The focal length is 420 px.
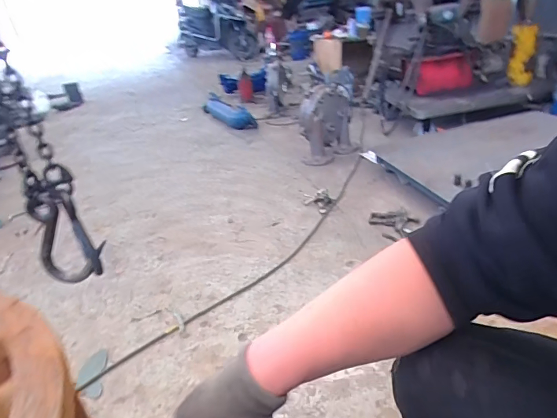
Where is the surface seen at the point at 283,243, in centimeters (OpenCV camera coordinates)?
(1.7, 12.6, 151.4)

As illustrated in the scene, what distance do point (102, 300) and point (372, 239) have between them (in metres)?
0.926

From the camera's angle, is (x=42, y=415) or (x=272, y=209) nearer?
(x=42, y=415)

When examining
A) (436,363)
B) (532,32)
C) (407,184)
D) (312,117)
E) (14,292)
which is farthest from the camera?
(532,32)

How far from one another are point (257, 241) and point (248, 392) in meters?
1.167

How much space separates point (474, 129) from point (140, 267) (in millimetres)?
1750

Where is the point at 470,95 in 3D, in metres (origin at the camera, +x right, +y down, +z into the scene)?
(1.110, -0.653, 2.370)

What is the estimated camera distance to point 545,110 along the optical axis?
2.285 metres

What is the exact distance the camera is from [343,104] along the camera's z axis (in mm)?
2205

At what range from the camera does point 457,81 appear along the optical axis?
259.5 centimetres

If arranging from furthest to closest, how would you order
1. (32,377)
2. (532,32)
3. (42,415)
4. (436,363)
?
(532,32) → (436,363) → (32,377) → (42,415)

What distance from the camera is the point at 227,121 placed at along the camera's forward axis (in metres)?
2.864

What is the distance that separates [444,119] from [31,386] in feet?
7.502

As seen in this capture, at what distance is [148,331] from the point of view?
3.946 feet

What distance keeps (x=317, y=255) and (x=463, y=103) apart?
4.807 ft

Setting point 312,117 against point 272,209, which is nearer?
point 272,209

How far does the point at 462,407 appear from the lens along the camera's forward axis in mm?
390

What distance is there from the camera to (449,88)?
2592 millimetres

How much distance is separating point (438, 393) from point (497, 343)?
80mm

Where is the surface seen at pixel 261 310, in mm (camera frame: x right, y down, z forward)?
(-51, 297, 1221)

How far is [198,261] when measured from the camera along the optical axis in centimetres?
146.0

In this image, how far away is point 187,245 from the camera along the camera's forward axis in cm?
156.3

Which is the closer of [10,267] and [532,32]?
[10,267]
